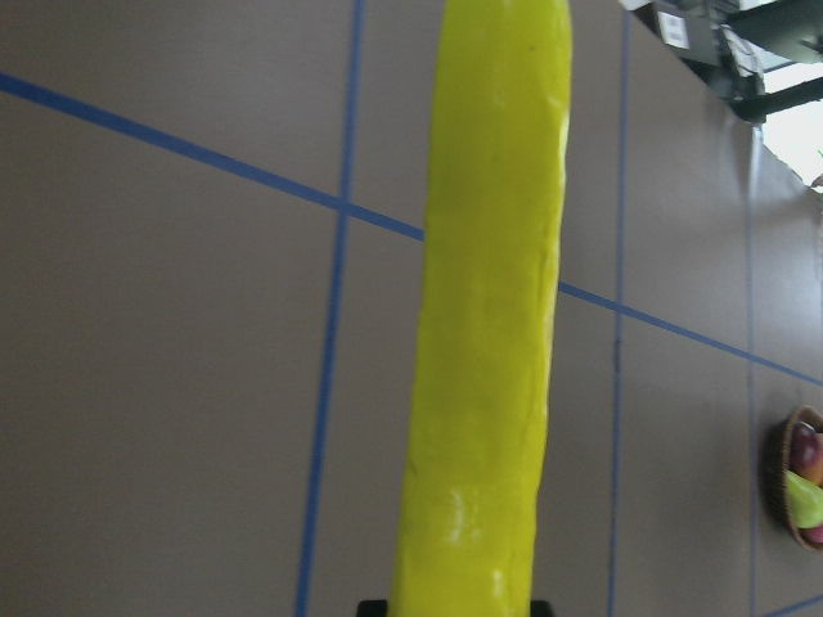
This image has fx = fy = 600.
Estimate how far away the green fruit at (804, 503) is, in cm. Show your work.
True size ≈ 7.4 cm
Opposite edges: (804, 478), (804, 527)
Size in pixels = 527 - 478 = 49 px
Depth = focal length × true size / size in pixels = 600 × 7.4 / 49 = 90.6 cm
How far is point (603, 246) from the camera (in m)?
0.689
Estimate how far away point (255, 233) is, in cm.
40.4
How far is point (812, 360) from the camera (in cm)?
115.3
